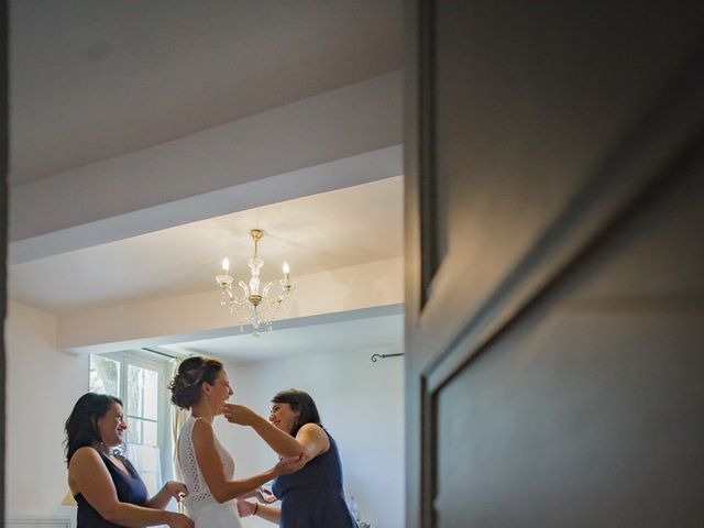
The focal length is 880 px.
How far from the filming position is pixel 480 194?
522 millimetres

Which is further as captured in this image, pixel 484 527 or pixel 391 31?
pixel 391 31

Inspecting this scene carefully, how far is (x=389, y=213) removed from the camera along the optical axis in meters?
4.22

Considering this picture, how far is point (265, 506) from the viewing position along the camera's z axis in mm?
3195

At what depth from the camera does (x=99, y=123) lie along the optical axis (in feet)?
9.88

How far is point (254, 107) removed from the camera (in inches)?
116

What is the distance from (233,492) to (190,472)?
16 centimetres

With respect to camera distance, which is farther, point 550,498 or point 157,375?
point 157,375

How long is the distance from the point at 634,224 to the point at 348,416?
7.23 m

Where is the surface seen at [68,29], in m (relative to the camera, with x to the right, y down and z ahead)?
(-0.76, -0.63, 2.39)

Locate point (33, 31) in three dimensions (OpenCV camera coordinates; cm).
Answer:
(-86, -63, 239)

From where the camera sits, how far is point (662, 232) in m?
0.26

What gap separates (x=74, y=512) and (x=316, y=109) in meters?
4.17

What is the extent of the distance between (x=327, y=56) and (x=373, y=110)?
0.24m

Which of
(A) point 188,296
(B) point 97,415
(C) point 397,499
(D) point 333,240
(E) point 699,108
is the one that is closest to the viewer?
(E) point 699,108

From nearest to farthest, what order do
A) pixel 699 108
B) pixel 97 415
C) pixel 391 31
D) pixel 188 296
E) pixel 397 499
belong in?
pixel 699 108 < pixel 391 31 < pixel 97 415 < pixel 188 296 < pixel 397 499

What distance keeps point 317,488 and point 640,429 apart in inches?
108

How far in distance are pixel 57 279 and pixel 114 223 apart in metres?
2.06

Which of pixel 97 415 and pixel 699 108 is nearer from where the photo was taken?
pixel 699 108

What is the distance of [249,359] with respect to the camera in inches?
305

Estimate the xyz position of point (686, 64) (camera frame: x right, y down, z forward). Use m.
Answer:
(0.09, -0.05, 0.23)

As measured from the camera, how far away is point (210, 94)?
9.30 feet

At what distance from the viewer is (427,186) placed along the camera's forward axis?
0.77 meters
